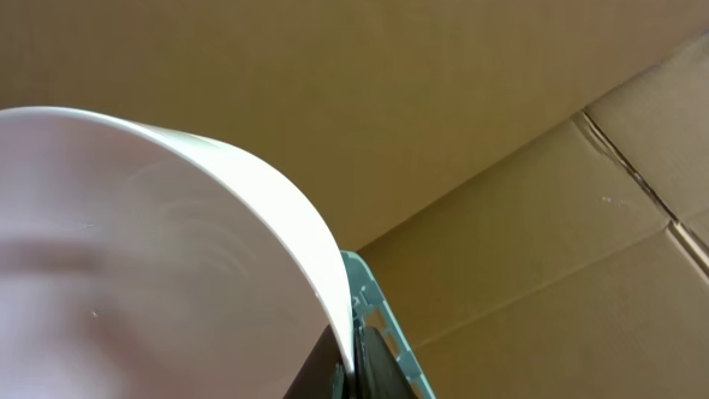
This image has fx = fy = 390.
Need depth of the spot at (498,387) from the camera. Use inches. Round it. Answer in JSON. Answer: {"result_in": 22}
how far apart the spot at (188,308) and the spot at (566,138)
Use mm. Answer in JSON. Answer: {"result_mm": 612}
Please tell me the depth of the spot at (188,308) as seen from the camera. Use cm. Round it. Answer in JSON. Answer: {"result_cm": 15}
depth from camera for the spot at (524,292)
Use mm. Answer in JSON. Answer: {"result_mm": 583}
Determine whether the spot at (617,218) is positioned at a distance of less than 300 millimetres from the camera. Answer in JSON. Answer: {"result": false}
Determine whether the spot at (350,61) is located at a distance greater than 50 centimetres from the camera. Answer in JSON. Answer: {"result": false}
